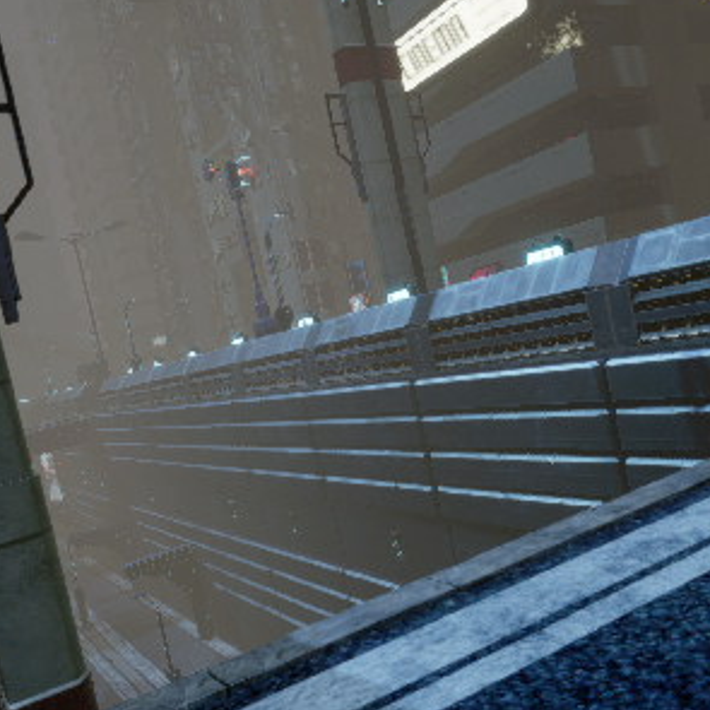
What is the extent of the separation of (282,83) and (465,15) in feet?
82.1

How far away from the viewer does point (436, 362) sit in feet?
65.1

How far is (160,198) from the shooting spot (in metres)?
65.8

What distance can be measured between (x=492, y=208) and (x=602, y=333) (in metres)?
18.4

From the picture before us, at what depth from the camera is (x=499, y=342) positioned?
17793mm

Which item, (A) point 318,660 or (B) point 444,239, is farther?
(B) point 444,239

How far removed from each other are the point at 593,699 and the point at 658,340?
13.3 m

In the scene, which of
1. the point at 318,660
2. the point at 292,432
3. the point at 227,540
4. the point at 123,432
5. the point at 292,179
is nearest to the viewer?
the point at 318,660

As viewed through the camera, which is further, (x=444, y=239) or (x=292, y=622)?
(x=444, y=239)

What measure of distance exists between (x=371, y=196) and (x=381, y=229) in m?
1.10

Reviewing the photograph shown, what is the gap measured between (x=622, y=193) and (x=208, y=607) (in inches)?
1051

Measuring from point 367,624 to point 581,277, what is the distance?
13416mm

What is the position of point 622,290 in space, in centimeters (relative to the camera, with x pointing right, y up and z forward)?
(488, 117, 1486)

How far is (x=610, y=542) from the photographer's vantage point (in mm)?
4148

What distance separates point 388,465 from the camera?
2171 centimetres

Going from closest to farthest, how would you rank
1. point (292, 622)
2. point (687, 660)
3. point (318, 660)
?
point (687, 660)
point (318, 660)
point (292, 622)

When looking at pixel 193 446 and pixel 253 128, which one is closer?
pixel 193 446

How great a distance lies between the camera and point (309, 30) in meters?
56.6

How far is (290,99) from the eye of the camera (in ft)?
177

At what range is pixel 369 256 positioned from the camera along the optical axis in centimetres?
5647

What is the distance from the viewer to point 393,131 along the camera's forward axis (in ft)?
81.8

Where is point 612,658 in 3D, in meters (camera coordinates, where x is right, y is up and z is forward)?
(0.91, -1.09, 2.80)

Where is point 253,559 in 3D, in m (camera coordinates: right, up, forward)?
(-4.32, -8.58, 31.53)
